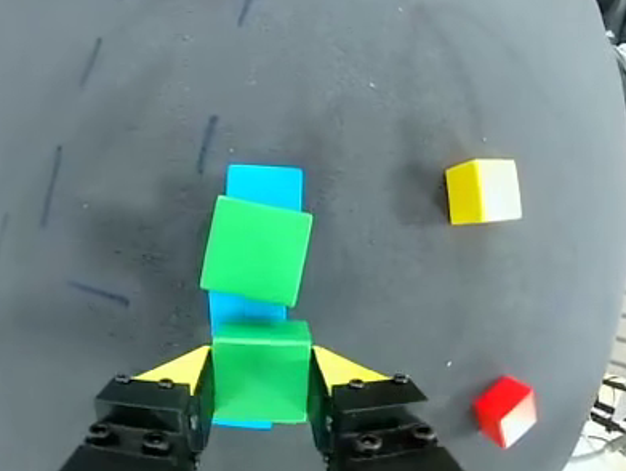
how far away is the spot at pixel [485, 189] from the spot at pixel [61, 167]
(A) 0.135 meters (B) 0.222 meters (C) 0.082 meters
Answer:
(B) 0.222 meters
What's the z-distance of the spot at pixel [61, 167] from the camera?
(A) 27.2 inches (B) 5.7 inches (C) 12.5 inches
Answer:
(B) 5.7 inches
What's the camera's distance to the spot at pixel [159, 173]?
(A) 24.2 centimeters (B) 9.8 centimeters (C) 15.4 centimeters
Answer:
(C) 15.4 centimeters
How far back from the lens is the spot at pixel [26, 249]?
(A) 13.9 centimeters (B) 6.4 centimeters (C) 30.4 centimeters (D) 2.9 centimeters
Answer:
(A) 13.9 centimeters
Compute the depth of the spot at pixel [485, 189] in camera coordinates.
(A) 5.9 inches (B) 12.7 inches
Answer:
(A) 5.9 inches
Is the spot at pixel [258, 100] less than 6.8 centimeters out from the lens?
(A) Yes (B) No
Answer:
(B) No
